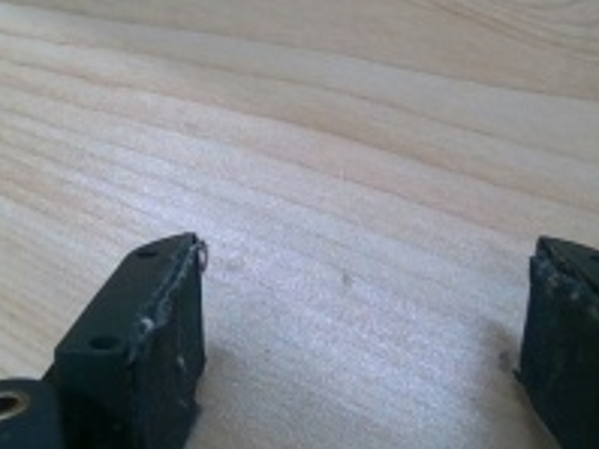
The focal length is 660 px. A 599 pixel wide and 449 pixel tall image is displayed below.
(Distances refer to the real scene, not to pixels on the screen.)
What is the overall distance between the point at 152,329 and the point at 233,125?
0.071 metres

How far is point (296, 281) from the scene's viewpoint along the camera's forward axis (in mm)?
115

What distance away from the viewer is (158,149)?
0.432 ft

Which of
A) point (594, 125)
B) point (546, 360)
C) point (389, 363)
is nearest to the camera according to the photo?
point (546, 360)

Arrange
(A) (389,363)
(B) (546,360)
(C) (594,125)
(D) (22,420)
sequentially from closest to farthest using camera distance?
(D) (22,420)
(B) (546,360)
(A) (389,363)
(C) (594,125)

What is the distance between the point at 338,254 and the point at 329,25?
60mm

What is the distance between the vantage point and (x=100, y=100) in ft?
0.456

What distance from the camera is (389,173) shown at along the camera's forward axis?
128mm

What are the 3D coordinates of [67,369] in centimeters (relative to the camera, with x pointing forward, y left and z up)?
(6.5, 2.3, -1.4)

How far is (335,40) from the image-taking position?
14.8 centimetres

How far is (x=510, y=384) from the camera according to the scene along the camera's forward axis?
0.105 metres

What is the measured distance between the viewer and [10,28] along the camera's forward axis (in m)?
0.151

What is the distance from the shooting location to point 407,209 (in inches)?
4.85

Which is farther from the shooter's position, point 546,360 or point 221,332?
point 221,332

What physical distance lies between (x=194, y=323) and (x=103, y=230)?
0.137ft

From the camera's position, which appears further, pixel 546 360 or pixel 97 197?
pixel 97 197

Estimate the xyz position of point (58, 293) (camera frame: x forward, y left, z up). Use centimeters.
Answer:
(11.5, 4.2, -1.2)

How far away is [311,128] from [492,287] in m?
0.048

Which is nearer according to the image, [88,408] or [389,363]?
[88,408]

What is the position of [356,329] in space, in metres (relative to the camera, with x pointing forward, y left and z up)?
(0.110, -0.010, -0.018)

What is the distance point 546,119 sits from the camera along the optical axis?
135mm

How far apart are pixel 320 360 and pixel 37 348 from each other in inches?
1.87

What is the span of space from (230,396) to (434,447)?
0.109ft
